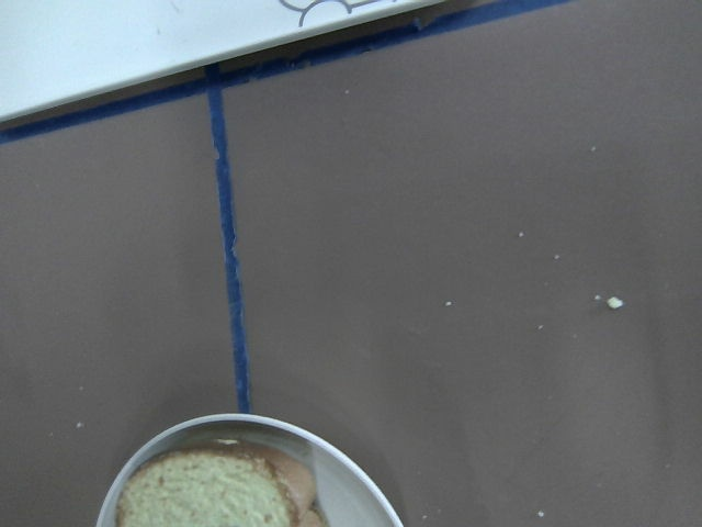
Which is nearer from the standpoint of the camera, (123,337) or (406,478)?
(406,478)

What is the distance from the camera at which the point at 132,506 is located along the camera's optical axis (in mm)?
264

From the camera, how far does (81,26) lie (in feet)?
1.105

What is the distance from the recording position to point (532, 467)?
0.263 meters

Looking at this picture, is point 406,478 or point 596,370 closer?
point 596,370

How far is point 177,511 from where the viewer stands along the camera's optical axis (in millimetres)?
257

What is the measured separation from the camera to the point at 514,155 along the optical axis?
0.873ft

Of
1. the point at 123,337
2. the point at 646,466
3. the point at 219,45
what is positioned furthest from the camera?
the point at 123,337

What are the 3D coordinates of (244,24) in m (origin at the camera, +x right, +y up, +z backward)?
(-0.064, 0.142, -0.303)

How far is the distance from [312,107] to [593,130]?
0.502 feet

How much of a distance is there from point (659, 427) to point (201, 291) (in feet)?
0.860

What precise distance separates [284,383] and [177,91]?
0.636 feet

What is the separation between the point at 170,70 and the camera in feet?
1.045

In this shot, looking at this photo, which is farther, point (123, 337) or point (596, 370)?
point (123, 337)

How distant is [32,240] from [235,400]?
0.606 feet

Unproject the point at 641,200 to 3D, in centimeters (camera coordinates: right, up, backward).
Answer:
(14.4, 3.0, -25.1)

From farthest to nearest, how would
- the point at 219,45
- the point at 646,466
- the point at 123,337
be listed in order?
the point at 123,337
the point at 219,45
the point at 646,466

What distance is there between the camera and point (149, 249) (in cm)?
32.5

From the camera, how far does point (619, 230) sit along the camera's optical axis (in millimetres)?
253

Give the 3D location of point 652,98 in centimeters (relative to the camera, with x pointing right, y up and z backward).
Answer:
(14.9, 8.1, -25.0)

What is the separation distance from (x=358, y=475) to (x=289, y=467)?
0.041 m

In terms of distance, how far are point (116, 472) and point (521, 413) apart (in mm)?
259

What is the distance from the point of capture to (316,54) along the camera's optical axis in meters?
0.295
